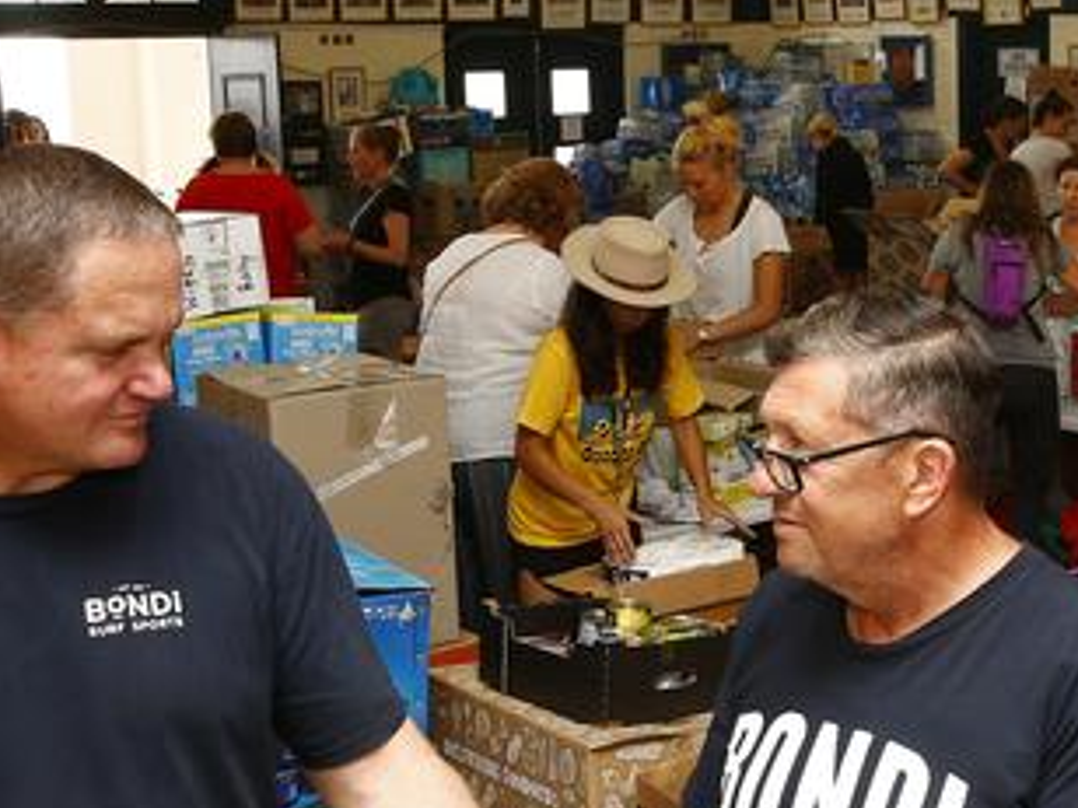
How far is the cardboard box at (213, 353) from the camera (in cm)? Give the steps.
Endpoints: (170, 356), (267, 356)
Real size: about 21.4 cm
Size in pixels = 267 - 170 = 97 px
Focal length: about 2100 px
Depth = focal length * real size / size in pixels = 2100 * 21.4 / 97 = 463.3 cm
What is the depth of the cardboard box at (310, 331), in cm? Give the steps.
Endpoints: (263, 333), (359, 326)
Real size: about 22.2 cm
Size in pixels = sqrt((359 - 263)^2 + (333 - 326)^2) = 96 px
Depth = focal length * real size / size in pixels = 2100 * 22.2 / 96 = 485.6 cm
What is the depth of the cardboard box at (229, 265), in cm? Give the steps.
Endpoints: (224, 213), (224, 313)
Real size: about 23.3 cm
Size in pixels = 313 - 213 = 100 px
Depth = focal length * real size / size in pixels = 2100 * 23.3 / 100 = 489.3 cm
